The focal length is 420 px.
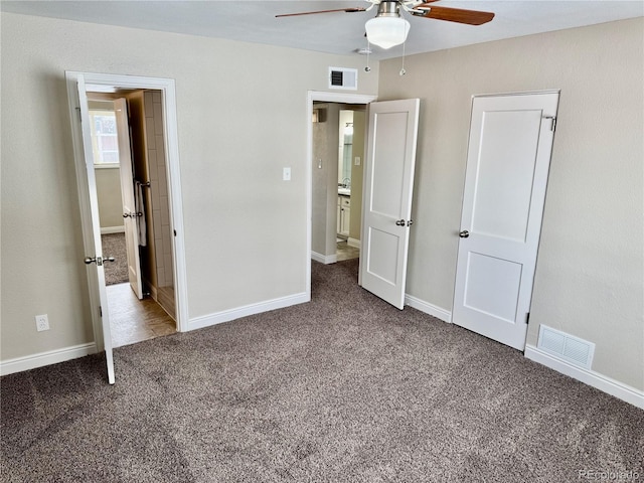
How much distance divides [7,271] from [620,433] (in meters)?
4.12

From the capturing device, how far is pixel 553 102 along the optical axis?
303 centimetres

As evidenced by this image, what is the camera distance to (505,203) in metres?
3.42

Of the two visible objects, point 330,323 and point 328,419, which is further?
point 330,323

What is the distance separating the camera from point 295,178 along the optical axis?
4113 mm

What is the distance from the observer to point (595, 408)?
2.79 meters

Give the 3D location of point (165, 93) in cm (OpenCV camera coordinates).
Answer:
(-122, -115, 329)

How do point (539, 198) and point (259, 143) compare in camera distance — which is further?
point (259, 143)

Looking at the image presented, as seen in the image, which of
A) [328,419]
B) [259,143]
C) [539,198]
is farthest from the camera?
[259,143]

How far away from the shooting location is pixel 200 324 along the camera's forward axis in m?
3.84

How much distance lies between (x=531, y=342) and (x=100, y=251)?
10.8 ft

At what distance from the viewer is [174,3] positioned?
96.4 inches

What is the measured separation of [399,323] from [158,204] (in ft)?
9.17

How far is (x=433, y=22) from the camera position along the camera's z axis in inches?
110

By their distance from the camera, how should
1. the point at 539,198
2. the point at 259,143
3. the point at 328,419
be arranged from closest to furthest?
the point at 328,419 < the point at 539,198 < the point at 259,143

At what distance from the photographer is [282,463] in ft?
7.50

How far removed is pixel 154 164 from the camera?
4371 mm

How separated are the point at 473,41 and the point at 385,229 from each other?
73.0 inches

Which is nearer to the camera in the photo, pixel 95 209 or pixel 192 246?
pixel 95 209

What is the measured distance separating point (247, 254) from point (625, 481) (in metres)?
3.11

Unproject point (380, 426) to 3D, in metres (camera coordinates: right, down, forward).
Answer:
(0.36, 1.13, 2.59)

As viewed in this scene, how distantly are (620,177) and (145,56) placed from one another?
342 centimetres

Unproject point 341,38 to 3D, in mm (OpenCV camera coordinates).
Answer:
(153, -1577, 3297)
